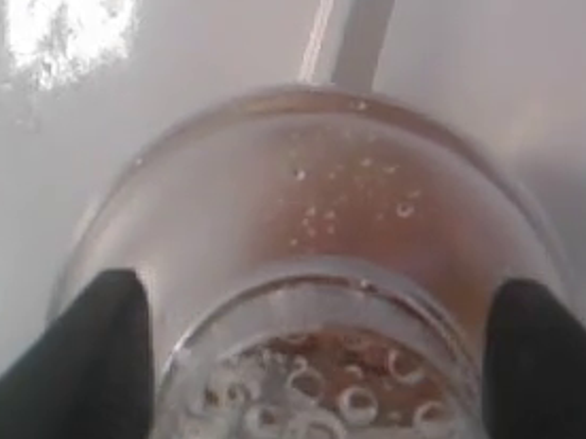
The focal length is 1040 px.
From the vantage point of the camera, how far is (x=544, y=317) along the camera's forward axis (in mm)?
112

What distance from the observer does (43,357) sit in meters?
0.104

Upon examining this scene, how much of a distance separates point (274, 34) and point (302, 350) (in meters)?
0.243

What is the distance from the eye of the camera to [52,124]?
366 millimetres

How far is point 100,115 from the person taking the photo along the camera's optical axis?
1.182 feet

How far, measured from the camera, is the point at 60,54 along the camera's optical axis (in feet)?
1.193

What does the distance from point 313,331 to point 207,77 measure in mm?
248

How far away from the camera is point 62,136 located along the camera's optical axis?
36.5 cm

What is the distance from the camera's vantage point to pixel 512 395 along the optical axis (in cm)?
10.3

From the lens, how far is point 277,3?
1.113 ft

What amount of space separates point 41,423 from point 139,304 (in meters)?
0.024

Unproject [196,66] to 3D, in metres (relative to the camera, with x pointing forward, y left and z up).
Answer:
(0.349, 0.029, 0.049)

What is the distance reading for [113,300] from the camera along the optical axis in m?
0.116

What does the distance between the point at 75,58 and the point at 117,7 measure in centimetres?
2.2

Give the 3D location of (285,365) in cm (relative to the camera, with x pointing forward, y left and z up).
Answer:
(10.8, 0.0, -1.4)

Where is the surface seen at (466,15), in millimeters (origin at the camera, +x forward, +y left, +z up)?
(327, -54, 61)
